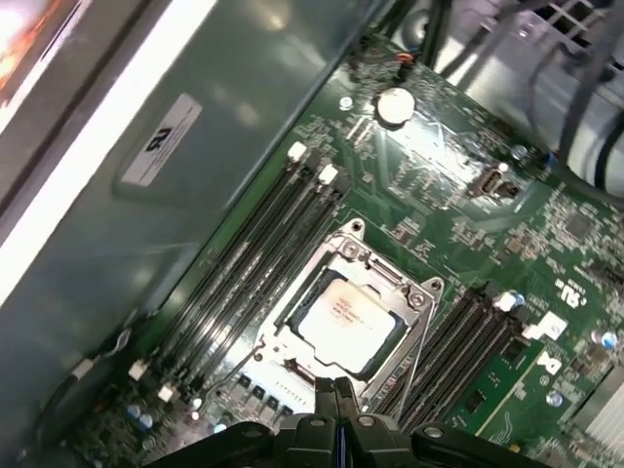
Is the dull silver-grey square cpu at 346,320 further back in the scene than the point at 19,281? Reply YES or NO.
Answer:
YES
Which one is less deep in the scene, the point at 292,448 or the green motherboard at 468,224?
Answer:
the point at 292,448
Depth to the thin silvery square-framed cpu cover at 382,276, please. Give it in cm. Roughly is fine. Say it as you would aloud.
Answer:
twenty-one centimetres
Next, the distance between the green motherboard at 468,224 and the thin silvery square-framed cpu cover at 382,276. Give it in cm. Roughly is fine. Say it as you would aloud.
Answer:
six centimetres
